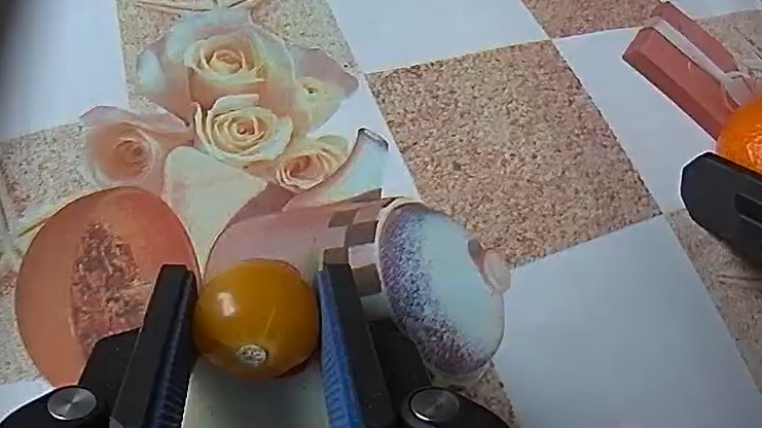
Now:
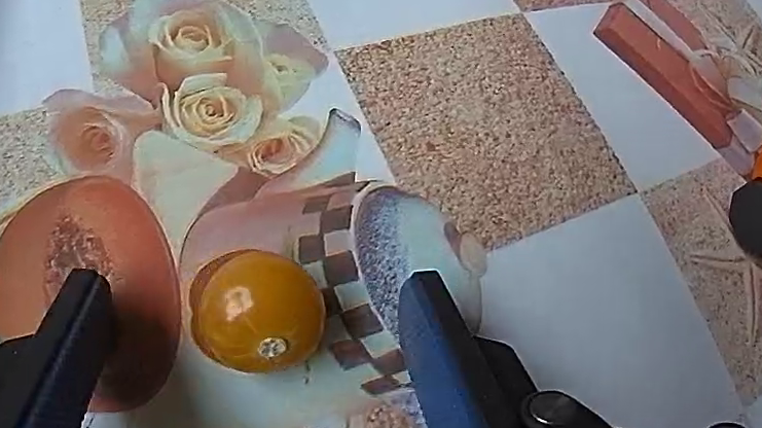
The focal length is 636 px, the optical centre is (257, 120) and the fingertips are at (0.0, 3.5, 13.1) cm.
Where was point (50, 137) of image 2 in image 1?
[85, 150]
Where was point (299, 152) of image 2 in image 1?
[327, 169]
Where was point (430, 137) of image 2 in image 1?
[456, 157]
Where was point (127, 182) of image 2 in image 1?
[157, 193]
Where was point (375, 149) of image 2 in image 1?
[402, 167]
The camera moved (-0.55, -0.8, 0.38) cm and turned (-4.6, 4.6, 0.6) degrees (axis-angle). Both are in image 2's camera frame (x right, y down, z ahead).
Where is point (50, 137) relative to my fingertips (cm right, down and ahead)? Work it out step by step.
Same point in image 1: (85, 150)
Lens distortion: small
Without the rotation = (85, 150) rotated by (4.6, -4.6, -0.6) degrees = (29, 101)
Disparity in y = 101 - 137 = -36 px
Pixels from centre = 101 - 120 = -19 px
Depth = (focal length * move down - pixels from centre * move ahead) / disparity = (636 * (-0.8) - (-19) * 0.38) / (-36) = (-508.8 - (-7.22)) / (-36) = -501.58 / (-36) = 13.9 cm
Right of the camera ≈ -4.7 cm
Down from the camera ≈ 0.4 cm
Offset = (right, down, depth) - fingertips = (-4.7, 0.4, 13.9) - (0.0, 3.5, 13.1) = (-4.7, -3.1, 0.8) cm
Between the fingers? no
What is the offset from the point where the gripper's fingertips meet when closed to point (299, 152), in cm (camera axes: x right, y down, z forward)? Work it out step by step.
Same point in image 1: (327, 169)
Lens distortion: small
Without the rotation = (327, 169) rotated by (4.6, -4.6, -0.6) degrees = (276, 117)
Disparity in y = 117 - 152 = -35 px
Pixels from centre = 117 - 120 = -3 px
Depth = (focal length * move down - pixels from centre * move ahead) / disparity = (636 * (-0.8) - (-3) * 0.38) / (-35) = (-508.8 - (-1.14)) / (-35) = -507.66 / (-35) = 14.5 cm
Right of the camera = (x - centre x) * depth / focal length = (299 - 257) * 14.5 / 636 = 1.0 cm
Down from the camera = (y - centre y) * depth / focal length = (152 - 120) * 14.5 / 636 = 0.7 cm
Offset = (right, down, depth) - fingertips = (1.0, 0.7, 14.5) - (0.0, 3.5, 13.1) = (1.0, -2.8, 1.4) cm
Between the fingers? no
